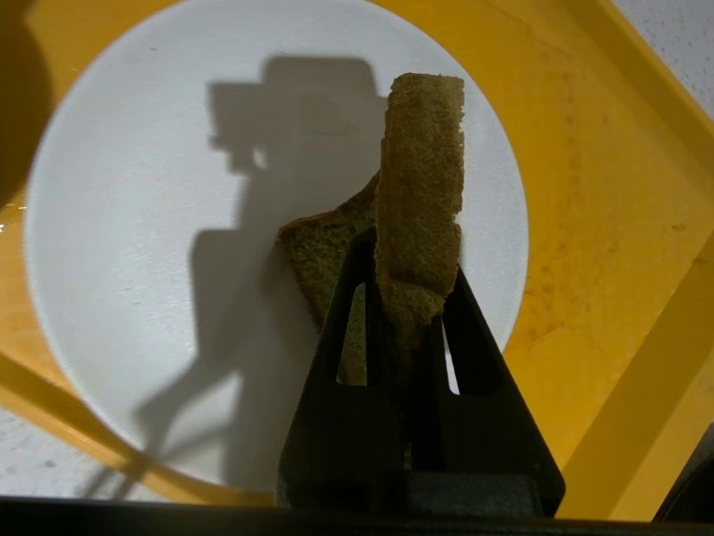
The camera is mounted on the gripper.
The photo places the yellow tray near column 623, row 187 at a depth of twenty-six centimetres.
The camera is separated from the bread near column 422, row 187 by nine centimetres.
From the viewpoint of this photo, point column 301, row 126 is twenty centimetres away.
The bread near column 422, row 187 and the yellow tray near column 623, row 187 sit about twenty-two centimetres from each other.
Looking through the camera, the white plate near column 169, row 224 is about nineteen centimetres away.
Relative to the camera, point column 311, row 120 sits at a depth of twenty centimetres.
